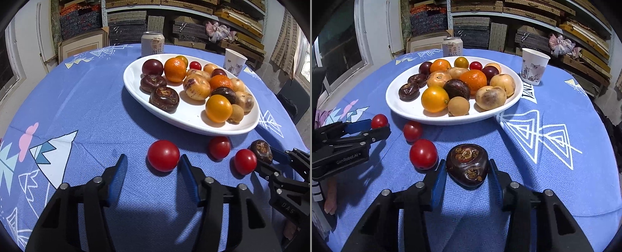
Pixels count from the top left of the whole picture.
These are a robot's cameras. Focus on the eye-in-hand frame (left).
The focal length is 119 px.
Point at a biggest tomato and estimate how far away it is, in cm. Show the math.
Location: (163, 155)
Edges: (148, 149), (178, 161)
Size in the image = √((178 - 148)² + (161 - 149)²) = 32 px
True size ≈ 3.0 cm
Depth = focal length × true size / size in the image = 119 × 3.0 / 32 = 11.2 cm
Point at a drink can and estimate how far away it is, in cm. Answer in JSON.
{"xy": [152, 46], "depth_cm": 26.3}
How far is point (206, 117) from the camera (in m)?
0.159
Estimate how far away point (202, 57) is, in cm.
36.2
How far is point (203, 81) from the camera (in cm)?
16.0
